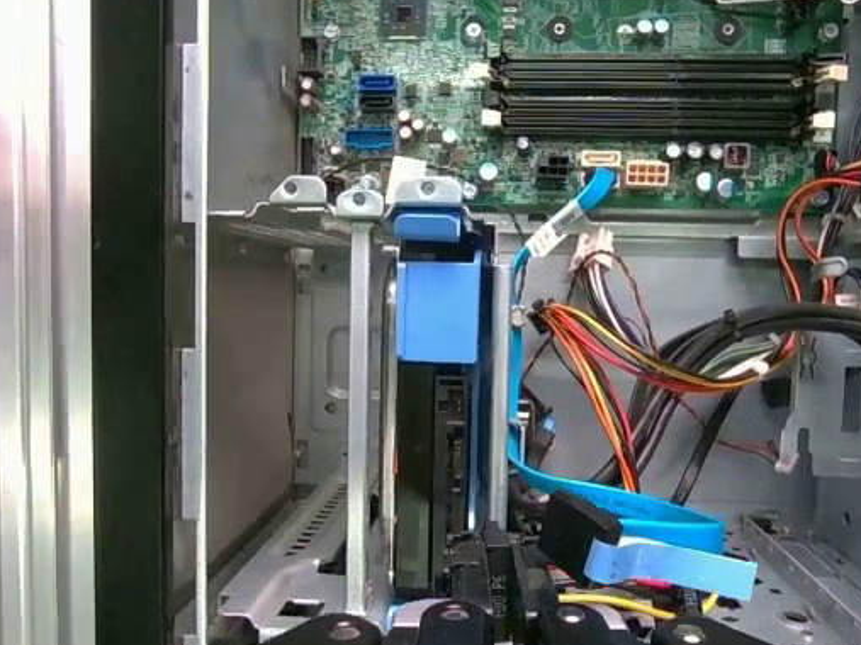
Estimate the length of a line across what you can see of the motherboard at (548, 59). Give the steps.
True size ~ 23.5 cm
Endpoints: (301, 58), (839, 62)
Size in the image = sqrt((839 - 301)**2 + (62 - 58)**2) = 538 px
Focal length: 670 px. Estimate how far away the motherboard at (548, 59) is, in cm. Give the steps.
Depth = focal length * true size / size in the image = 670 * 23.5 / 538 = 29.3 cm
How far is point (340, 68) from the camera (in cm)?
31.3
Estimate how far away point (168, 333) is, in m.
0.17
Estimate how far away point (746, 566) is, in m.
0.13
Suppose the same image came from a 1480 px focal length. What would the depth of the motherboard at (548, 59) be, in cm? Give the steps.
Depth = focal length * true size / size in the image = 1480 * 23.5 / 538 = 64.6 cm
